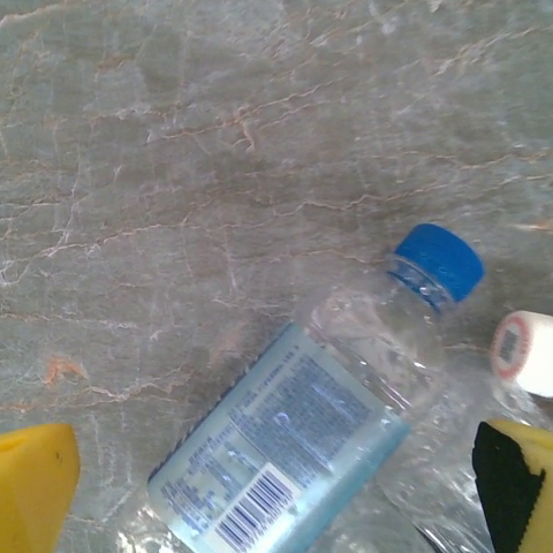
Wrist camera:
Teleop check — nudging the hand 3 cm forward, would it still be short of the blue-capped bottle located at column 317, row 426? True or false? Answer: True
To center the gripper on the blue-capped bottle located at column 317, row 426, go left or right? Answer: Looks like right.
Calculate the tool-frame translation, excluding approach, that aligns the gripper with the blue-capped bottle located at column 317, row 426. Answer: Move 1.5 cm to the right and 3.4 cm down.
